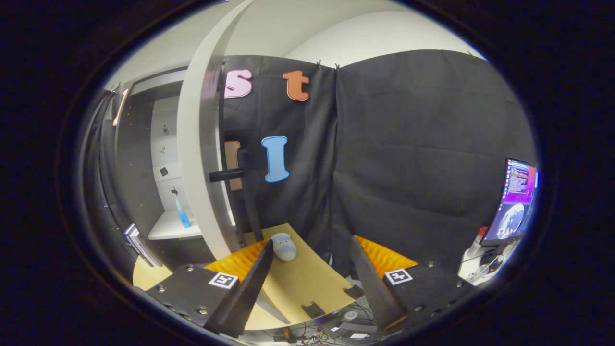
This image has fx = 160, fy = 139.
Work out how far the spot at (364, 234) is from the camera's viewpoint. No need to be exact.
The estimated depth of the spot at (364, 234) from the camera is 1100 millimeters.

What depth would a depth sensor at the camera report for the spot at (432, 239)? No need to be exact.
From the lens, the spot at (432, 239) is about 638 millimeters away.

Between the spot at (364, 234) and the spot at (351, 172), what's the distance? No need to be exact.
The actual distance between the spot at (364, 234) and the spot at (351, 172) is close to 560 millimeters.

So how far away from us is the spot at (351, 172) in this picture? No need to be exact.
The estimated depth of the spot at (351, 172) from the camera is 1121 millimeters.

I'm wondering how far the spot at (342, 109) is from the spot at (382, 289). No need to be exact.
The spot at (382, 289) and the spot at (342, 109) sit about 1211 millimeters from each other.

Check which of the spot at (333, 205) and the spot at (391, 164) is farther from the camera.
Seen from the camera, of the spot at (333, 205) and the spot at (391, 164) the further one is the spot at (333, 205).

Depth to the spot at (382, 289), please. No need to be exact.
From where the picture was taken, the spot at (382, 289) is about 61 millimeters away.

